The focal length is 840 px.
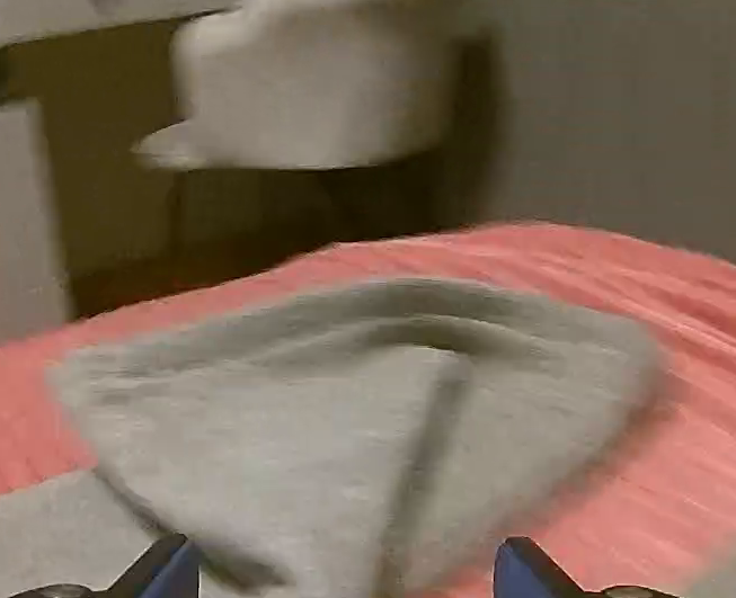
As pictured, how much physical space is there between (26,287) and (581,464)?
3.704ft

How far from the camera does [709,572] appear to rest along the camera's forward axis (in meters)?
0.204

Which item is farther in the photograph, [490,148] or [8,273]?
[490,148]

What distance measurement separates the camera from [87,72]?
3.996ft

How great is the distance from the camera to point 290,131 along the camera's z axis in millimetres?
1162

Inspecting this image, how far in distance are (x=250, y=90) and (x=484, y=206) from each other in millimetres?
517

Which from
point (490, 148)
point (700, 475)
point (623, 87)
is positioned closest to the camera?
point (700, 475)

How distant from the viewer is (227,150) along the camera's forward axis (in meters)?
1.192

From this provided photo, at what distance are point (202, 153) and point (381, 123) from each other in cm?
26.3

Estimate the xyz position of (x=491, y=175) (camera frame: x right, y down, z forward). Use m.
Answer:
(0.212, -0.213, 1.431)

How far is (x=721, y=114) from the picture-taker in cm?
100.1

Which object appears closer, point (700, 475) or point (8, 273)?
point (700, 475)

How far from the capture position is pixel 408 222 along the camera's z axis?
4.988 feet

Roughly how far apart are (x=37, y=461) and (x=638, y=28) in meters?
1.036

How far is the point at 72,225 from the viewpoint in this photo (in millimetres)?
1280

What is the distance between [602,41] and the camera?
3.749ft

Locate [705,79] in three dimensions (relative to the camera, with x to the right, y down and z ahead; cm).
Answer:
(43.4, -28.9, 101.0)

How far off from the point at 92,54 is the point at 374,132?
451 mm

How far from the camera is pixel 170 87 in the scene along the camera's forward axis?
4.252 feet

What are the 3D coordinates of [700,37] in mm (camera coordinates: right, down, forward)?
(427, -342, 997)

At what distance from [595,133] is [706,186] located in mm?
209

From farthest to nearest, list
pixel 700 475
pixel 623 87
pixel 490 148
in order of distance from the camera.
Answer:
pixel 490 148 > pixel 623 87 > pixel 700 475
